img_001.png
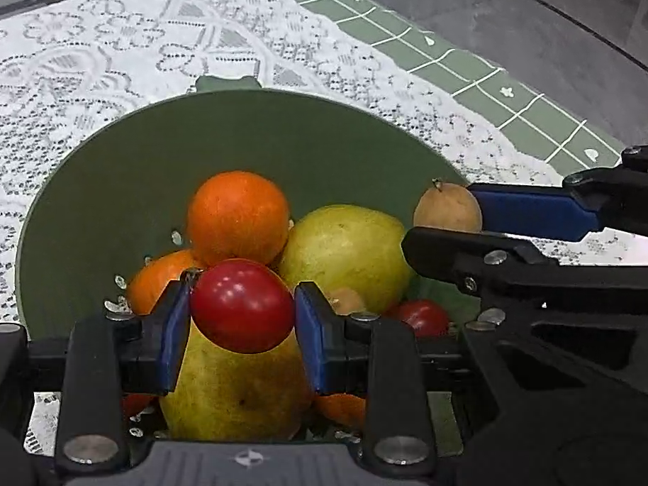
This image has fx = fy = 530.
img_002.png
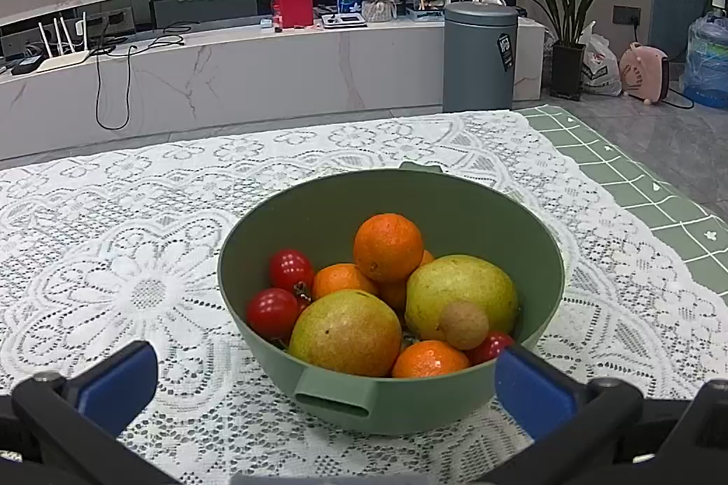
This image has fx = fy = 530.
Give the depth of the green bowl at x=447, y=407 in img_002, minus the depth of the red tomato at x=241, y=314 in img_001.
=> 0.097 meters
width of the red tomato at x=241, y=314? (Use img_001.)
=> approximately 0.030 meters
